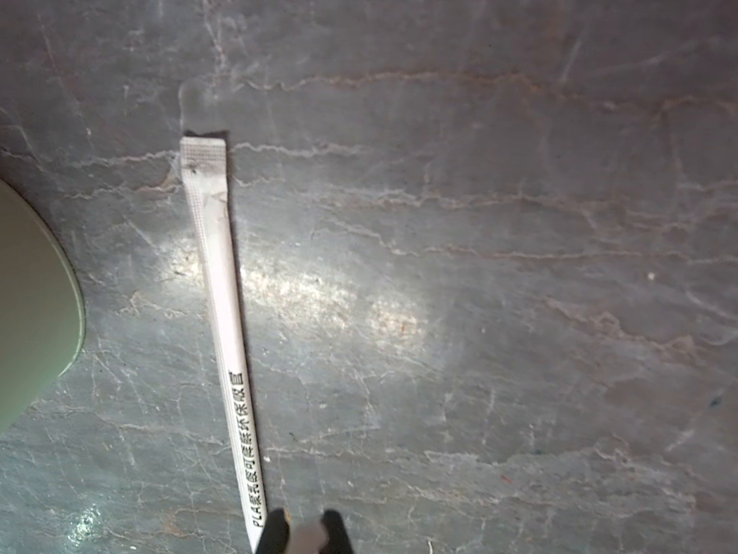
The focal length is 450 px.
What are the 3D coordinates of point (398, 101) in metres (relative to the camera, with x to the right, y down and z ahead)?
(0.007, -0.044, 0.125)

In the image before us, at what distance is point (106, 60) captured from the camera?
125mm

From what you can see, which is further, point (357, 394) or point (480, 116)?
point (357, 394)

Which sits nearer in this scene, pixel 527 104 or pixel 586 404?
pixel 527 104

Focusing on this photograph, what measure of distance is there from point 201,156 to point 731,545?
23.4cm

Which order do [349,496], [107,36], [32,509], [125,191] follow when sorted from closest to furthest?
[107,36] → [125,191] → [349,496] → [32,509]

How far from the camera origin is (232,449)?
0.189m

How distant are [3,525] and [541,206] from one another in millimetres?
346

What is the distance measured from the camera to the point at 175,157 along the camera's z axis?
0.137 metres

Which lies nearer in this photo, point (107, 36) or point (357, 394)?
point (107, 36)

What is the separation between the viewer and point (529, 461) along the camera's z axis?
179mm

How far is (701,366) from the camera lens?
0.505ft

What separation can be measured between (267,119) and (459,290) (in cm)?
7.7

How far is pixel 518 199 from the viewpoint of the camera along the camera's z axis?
0.135m

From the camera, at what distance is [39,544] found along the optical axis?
258 millimetres

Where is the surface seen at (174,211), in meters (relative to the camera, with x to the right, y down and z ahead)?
(-0.066, -0.021, 0.145)

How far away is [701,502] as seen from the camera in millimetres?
180

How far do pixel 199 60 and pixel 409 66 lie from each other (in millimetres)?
59

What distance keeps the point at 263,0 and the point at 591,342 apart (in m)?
0.136

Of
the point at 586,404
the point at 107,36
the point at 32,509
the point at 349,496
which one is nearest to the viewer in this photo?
the point at 107,36

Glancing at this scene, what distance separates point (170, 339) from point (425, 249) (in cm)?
10.5

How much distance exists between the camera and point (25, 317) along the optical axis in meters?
0.142

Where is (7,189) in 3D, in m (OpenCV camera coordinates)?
(-0.129, -0.029, 0.145)
